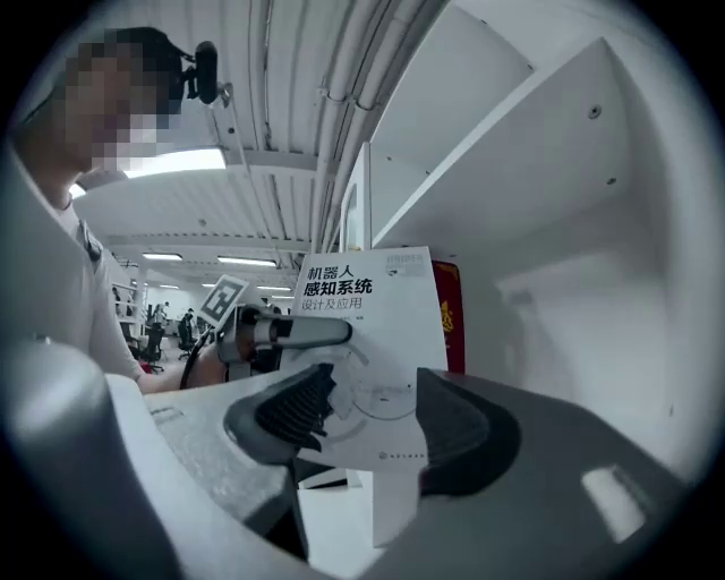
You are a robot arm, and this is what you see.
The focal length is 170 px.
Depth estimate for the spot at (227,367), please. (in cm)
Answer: 16.0 centimeters
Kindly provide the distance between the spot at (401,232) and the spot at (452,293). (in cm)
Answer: 15.4 centimeters
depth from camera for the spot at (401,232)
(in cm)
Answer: 27.1 centimeters
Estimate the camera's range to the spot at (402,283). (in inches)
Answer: 8.2 inches
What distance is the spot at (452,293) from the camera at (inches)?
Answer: 12.2 inches
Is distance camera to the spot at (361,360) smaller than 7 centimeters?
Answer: no
